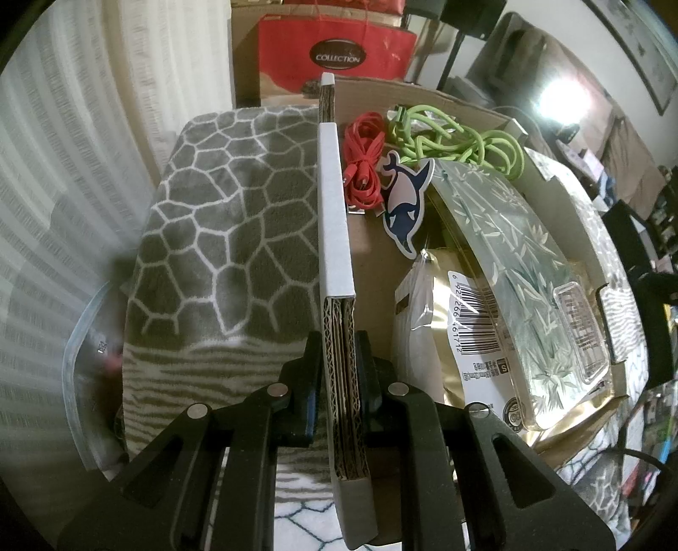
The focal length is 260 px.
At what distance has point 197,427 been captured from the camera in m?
0.056

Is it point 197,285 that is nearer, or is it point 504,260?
point 504,260

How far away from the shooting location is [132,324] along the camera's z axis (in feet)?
0.419

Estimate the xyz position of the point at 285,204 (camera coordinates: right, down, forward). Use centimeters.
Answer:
(-3.4, -5.0, 17.3)

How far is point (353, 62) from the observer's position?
418 millimetres

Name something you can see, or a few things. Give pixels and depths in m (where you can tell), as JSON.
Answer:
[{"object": "cardboard box", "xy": [424, 91], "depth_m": 0.165}, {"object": "box wall", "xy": [335, 237], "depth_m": 0.090}, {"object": "red gift bag", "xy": [335, 55], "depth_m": 0.398}, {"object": "soft gray blanket", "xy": [220, 221], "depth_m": 0.163}, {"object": "lamp", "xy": [559, 100]}]

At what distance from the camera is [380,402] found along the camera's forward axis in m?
0.072

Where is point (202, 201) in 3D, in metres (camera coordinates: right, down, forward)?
(-0.096, -0.055, 0.168)

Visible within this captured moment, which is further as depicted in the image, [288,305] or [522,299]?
[288,305]

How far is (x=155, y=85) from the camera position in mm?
162

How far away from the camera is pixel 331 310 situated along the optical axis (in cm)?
8.9

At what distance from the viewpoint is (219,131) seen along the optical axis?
0.666 feet

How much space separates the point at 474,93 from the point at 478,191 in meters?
0.943

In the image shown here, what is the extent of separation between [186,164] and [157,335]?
14.2 cm

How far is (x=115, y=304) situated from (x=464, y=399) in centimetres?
47.4

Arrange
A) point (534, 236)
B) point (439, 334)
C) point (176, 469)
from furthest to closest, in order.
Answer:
1. point (534, 236)
2. point (439, 334)
3. point (176, 469)

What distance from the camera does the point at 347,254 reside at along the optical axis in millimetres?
88

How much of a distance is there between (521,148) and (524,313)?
173 millimetres
